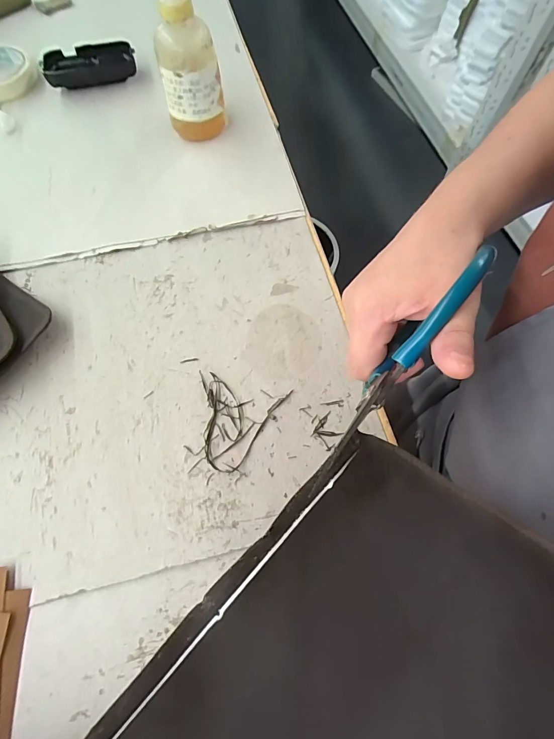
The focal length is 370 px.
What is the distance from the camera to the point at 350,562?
16.3 cm

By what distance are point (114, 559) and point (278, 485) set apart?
12.6cm

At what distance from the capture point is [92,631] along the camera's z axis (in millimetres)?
243

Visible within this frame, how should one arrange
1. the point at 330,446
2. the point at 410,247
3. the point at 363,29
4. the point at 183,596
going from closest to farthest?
the point at 410,247 → the point at 183,596 → the point at 330,446 → the point at 363,29

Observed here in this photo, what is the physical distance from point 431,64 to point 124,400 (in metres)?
1.887

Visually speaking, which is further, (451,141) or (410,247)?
(451,141)

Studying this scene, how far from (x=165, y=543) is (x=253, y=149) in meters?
0.414

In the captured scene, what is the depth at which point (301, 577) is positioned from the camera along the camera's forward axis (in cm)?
16.0

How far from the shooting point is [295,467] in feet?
0.935

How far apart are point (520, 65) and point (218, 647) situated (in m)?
1.515

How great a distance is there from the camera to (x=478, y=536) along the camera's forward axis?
6.34 inches

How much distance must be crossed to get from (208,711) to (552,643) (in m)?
0.128

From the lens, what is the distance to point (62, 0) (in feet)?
1.732

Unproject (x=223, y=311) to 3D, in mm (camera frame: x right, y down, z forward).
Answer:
(-50, -53, 342)

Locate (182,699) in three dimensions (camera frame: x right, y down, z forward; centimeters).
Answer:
(-3.6, 12.4, 13.9)

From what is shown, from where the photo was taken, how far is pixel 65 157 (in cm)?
41.7

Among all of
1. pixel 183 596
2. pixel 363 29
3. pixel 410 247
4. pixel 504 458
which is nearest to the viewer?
pixel 504 458

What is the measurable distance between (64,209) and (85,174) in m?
0.050

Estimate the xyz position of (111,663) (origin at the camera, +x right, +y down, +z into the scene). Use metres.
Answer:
(-0.106, 0.188, 0.236)

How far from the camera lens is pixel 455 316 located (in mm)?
187

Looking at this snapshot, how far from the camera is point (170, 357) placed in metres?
0.322

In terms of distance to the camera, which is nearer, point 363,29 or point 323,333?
point 323,333

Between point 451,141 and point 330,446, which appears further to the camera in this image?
point 451,141
